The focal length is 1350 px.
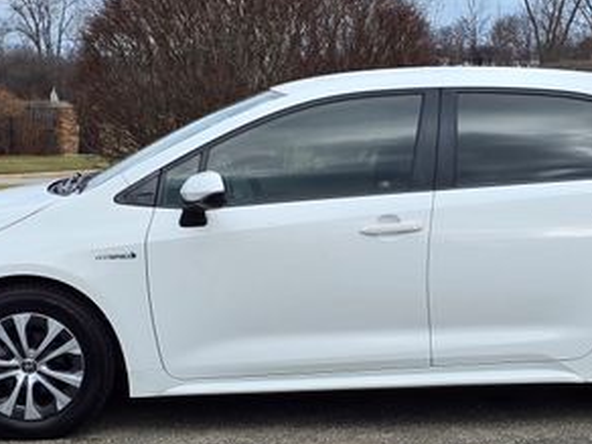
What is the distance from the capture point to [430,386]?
5780 millimetres

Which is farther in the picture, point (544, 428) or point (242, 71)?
point (242, 71)

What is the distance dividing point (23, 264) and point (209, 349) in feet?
2.78

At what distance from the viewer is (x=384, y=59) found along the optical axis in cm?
1979

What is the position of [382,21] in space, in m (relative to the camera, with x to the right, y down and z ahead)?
(1.26, -2.92, 19.83)

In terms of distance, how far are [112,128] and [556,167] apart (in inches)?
561

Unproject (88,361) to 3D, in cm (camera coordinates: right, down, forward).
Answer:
(-87, 59, 568)

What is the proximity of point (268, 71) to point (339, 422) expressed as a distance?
13463mm

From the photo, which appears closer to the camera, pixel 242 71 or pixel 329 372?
pixel 329 372

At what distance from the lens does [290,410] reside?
623 centimetres

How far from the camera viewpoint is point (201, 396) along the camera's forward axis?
5.89 meters

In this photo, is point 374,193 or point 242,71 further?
point 242,71

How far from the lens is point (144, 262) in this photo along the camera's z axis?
5654 mm

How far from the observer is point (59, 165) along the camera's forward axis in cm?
3197

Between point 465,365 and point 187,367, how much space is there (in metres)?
1.19

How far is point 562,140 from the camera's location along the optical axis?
232 inches

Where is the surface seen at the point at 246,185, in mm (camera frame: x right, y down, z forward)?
(-211, -155, 5782)

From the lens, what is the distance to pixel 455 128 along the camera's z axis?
588cm

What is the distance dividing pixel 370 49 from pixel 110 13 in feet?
12.5

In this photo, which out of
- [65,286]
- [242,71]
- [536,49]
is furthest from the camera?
[536,49]

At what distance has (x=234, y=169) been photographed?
5813 mm

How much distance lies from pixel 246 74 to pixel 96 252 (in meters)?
13.5

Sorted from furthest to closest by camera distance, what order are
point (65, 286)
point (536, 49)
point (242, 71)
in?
point (536, 49) → point (242, 71) → point (65, 286)
